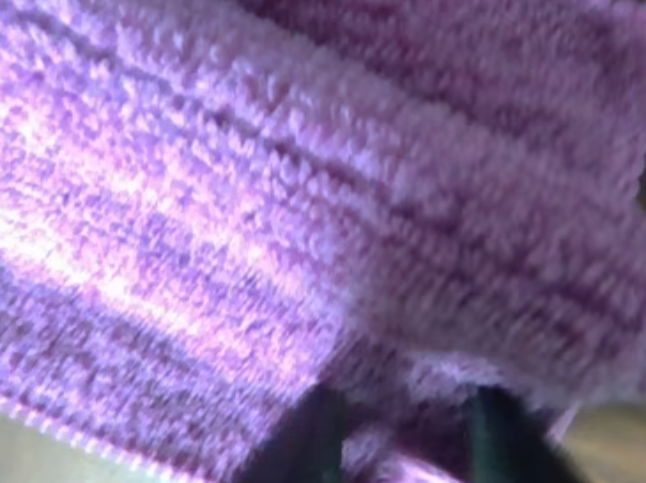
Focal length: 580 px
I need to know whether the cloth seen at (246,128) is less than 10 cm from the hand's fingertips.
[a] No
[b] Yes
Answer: [b]
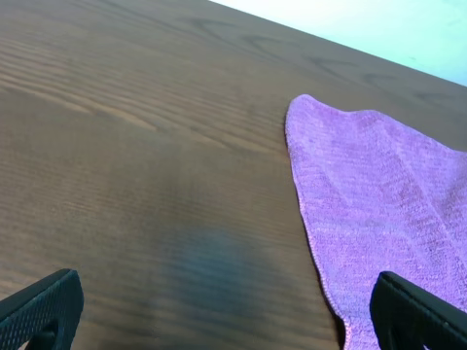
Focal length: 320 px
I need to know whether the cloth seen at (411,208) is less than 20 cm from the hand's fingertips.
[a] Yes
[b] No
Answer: [b]
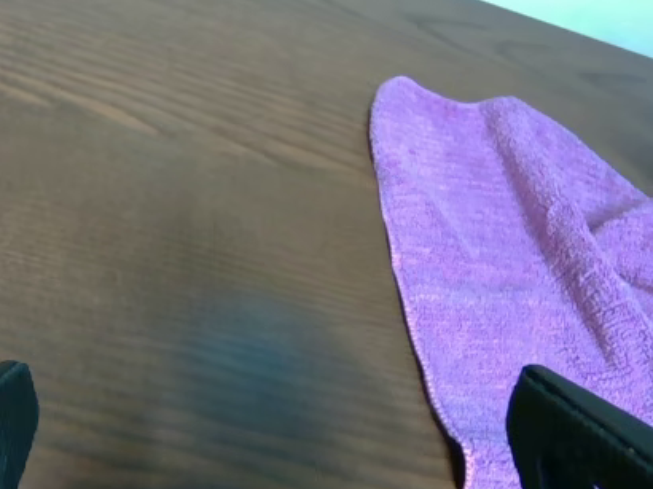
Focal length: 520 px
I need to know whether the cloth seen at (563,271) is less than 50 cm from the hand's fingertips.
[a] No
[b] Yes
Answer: [b]
